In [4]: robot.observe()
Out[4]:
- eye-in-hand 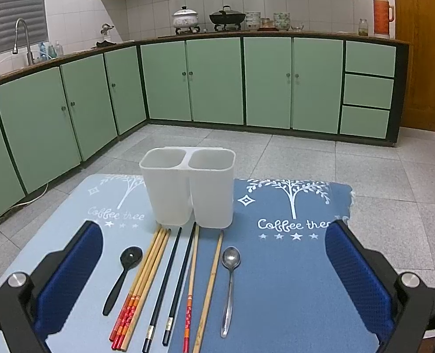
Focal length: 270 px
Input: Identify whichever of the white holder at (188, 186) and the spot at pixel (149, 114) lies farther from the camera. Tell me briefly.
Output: The more distant is the spot at pixel (149, 114).
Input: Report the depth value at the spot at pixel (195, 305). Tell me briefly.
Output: Estimated at 34 cm.
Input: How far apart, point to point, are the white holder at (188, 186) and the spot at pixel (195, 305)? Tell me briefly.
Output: Approximately 19 cm.
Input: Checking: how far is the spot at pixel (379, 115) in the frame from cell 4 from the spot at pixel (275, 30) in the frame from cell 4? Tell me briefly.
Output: Around 96 cm, point to point.
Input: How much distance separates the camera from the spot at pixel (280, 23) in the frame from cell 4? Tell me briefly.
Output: Its depth is about 167 cm.
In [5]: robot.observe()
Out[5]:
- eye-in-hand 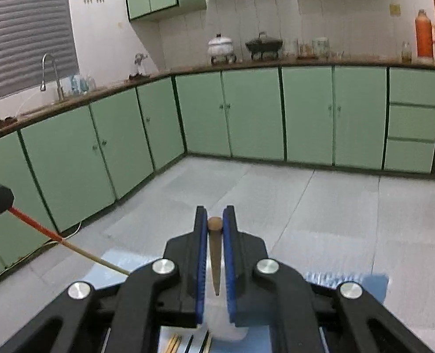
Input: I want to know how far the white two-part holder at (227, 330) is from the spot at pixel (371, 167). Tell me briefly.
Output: They're about 168 cm apart.
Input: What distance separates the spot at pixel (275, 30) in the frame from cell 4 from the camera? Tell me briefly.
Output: 166 cm, roughly.
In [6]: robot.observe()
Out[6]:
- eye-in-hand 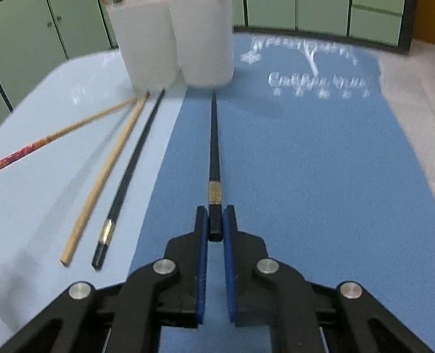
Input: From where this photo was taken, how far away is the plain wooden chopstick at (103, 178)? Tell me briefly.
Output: Depth: 23 cm.
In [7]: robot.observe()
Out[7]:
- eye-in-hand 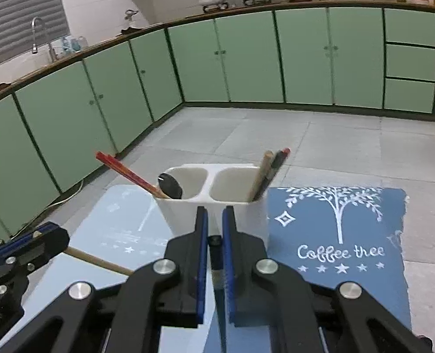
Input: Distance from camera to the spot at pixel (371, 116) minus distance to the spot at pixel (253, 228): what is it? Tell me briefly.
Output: About 127 cm further away.
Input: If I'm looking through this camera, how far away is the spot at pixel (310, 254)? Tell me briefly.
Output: The depth is 37 cm.
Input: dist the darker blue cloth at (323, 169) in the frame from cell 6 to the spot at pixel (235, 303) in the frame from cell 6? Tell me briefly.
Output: Best guess: 18 cm.
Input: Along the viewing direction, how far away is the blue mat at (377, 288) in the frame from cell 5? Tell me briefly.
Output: I'd estimate 43 cm.
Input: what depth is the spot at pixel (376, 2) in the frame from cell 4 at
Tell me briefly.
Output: Approximately 135 cm.
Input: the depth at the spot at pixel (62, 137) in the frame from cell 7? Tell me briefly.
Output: Close to 140 cm.
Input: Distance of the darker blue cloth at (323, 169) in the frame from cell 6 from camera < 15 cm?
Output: No
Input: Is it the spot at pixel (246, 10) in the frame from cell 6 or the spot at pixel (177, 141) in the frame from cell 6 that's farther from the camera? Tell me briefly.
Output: My answer is the spot at pixel (246, 10) in the frame from cell 6.
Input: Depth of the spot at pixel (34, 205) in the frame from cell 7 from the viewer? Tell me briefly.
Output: Looks like 132 cm.
